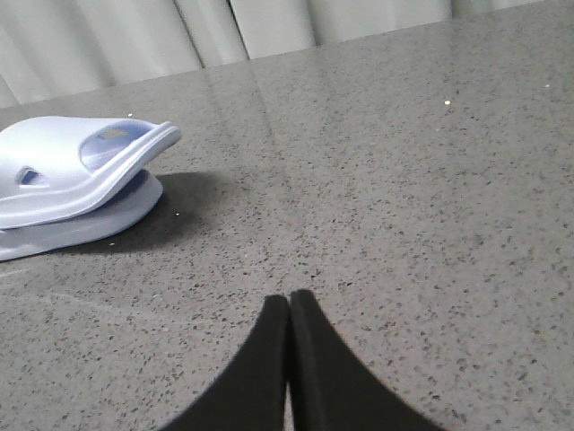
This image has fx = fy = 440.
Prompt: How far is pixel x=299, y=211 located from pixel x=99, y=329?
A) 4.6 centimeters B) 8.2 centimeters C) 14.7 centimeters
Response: C

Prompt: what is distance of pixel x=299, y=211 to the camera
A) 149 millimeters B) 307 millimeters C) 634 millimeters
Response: B

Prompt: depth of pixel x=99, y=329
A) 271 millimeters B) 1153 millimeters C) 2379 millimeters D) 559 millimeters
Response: A

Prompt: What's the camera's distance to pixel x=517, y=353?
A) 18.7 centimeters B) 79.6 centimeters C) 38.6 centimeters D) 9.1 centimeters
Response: A

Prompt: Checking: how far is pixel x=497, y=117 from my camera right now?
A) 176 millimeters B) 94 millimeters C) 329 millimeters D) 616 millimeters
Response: C

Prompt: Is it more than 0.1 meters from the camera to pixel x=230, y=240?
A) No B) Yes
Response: B

